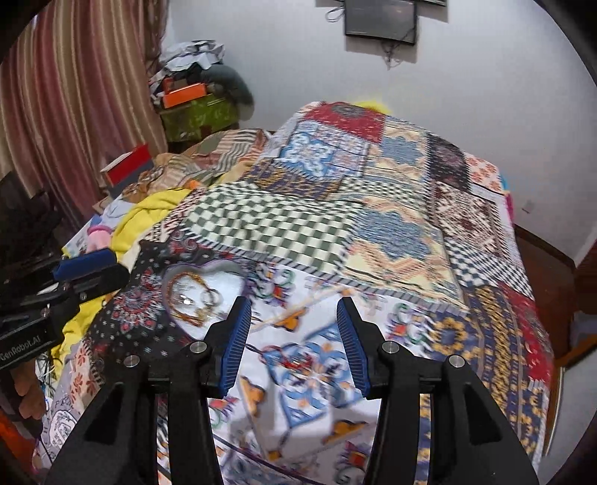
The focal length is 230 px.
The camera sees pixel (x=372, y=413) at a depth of 16 cm.
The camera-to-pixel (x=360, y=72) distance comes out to 102 cm.
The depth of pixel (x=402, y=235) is 31 cm.
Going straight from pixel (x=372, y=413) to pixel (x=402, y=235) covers 25 cm.
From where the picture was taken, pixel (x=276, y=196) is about 37 cm away.
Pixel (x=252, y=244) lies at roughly 29 cm from the camera.
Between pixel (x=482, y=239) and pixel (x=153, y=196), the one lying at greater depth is pixel (x=153, y=196).
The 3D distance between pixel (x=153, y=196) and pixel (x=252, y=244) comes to 34 cm.
